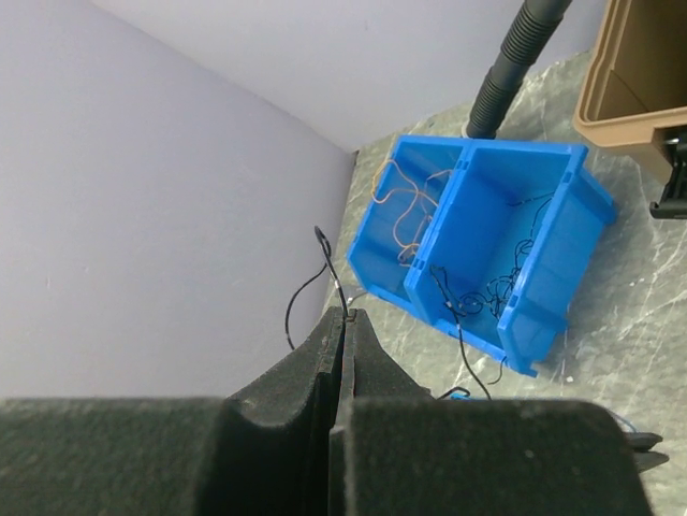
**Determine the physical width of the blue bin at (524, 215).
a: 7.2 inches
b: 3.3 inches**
a

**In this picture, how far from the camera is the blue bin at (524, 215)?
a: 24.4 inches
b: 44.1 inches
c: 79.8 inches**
a

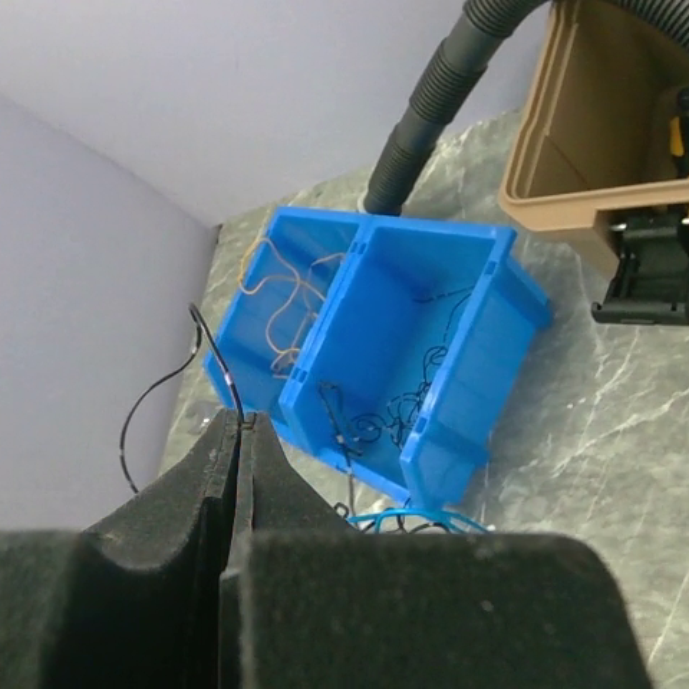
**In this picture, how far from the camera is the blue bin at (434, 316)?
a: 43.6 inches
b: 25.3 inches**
b

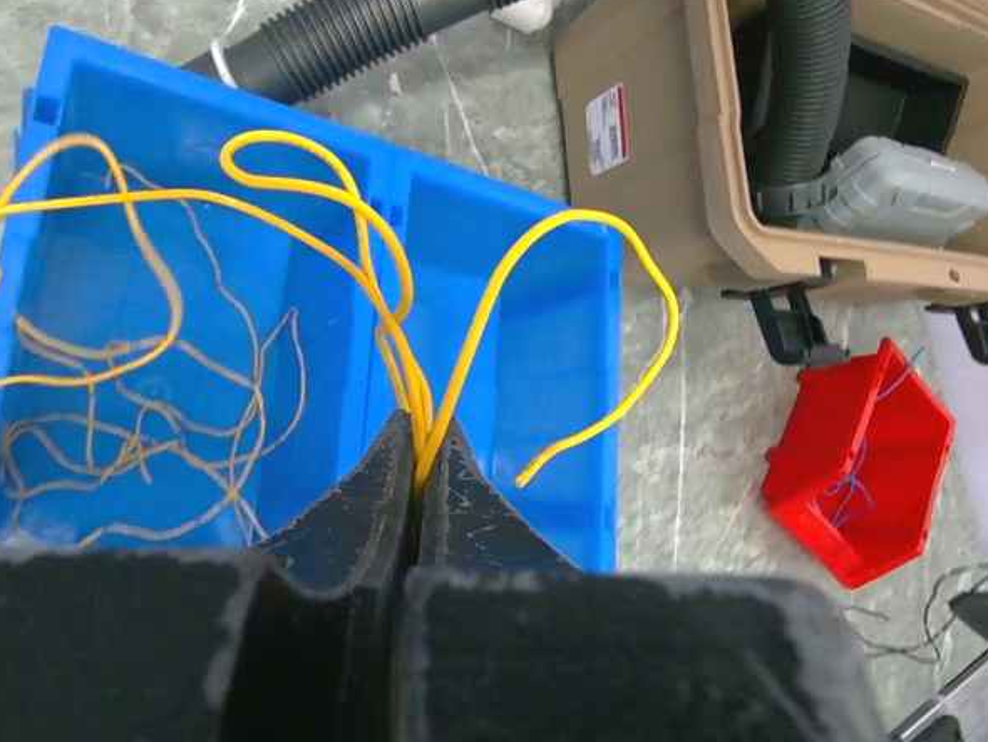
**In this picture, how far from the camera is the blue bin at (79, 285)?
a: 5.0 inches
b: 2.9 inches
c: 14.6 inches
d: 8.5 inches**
c

